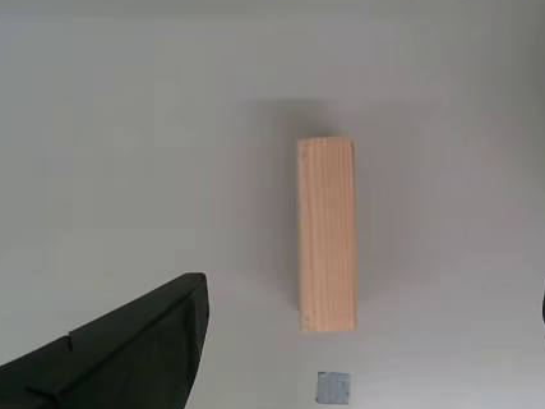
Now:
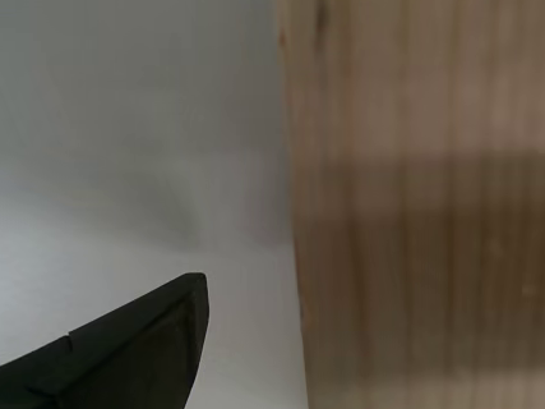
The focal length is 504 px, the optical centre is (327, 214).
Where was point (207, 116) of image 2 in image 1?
[265, 189]
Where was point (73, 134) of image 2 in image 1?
[224, 193]
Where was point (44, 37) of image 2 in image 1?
[222, 165]
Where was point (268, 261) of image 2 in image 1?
[279, 238]
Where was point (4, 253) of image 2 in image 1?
[191, 233]
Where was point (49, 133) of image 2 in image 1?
[216, 192]
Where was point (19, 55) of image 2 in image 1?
[214, 170]
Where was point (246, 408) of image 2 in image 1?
[266, 302]
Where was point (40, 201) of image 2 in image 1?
[208, 214]
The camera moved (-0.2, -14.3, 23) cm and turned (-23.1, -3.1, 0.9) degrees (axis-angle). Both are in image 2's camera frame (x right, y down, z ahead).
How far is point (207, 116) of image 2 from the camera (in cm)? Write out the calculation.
In image 1: (265, 189)
Lens distortion: small
With the camera's turn undone = (265, 189) rotated by (23.1, 3.1, -0.9) degrees = (285, -29)
Shift in y = -29 - 116 = -145 px
Pixels from centre = -29 - 214 = -243 px
Depth = (focal length * move down - pixels from centre * move ahead) / shift = (504 * (-14.3) - (-243) * 23) / (-145) = (-7207.2 - (-5589)) / (-145) = -1618.2 / (-145) = 11.2 cm
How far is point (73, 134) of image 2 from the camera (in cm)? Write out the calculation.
In image 1: (224, 193)
Lens distortion: small
With the camera's turn undone = (224, 193) rotated by (23.1, 3.1, -0.9) degrees = (241, -23)
Shift in x = 241 - 73 = 168 px
Pixels from centre = 241 - 327 = -86 px
Depth = (focal length * move right - pixels from centre * move ahead) / shift = (504 * (-0.2) - (-86) * 23) / 168 = (-100.8 - (-1978)) / 168 = 1877.2 / 168 = 11.2 cm
